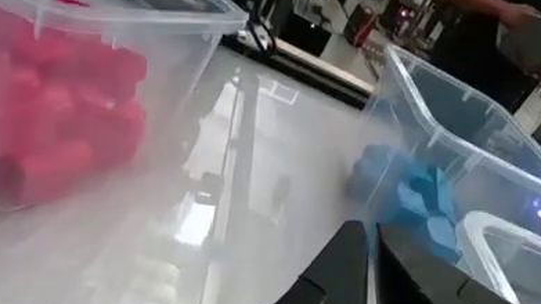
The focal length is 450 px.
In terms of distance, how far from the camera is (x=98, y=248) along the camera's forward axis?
0.31 m

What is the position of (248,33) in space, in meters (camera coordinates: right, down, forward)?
(-0.034, -0.192, 0.751)

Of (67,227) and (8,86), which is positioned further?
(67,227)

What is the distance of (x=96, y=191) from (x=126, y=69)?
99 mm

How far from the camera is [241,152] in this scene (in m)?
0.49

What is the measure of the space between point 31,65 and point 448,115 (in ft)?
1.62

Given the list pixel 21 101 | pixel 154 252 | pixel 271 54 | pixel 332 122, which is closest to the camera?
pixel 21 101

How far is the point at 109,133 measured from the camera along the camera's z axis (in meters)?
0.35

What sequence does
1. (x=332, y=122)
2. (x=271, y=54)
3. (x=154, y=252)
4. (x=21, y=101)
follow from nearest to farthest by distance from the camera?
(x=21, y=101) < (x=154, y=252) < (x=332, y=122) < (x=271, y=54)

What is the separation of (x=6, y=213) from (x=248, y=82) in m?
0.40

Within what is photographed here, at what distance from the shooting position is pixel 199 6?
0.39 meters

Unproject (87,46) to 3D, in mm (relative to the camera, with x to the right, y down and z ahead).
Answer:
(-105, -61, 275)

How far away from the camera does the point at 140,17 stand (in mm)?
267

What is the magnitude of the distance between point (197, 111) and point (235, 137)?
0.05 metres

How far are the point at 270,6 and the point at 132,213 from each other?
0.52m

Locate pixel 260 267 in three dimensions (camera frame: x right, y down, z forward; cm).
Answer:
(-0.7, 9.1, 35.4)

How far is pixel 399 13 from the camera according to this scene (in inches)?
177.78

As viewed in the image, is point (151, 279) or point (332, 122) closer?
point (151, 279)

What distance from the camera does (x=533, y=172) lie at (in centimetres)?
45.9

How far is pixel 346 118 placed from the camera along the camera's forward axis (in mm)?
708

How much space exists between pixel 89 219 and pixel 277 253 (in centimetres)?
14.6

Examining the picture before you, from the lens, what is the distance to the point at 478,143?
1.895ft

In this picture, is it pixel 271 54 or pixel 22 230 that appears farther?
pixel 271 54
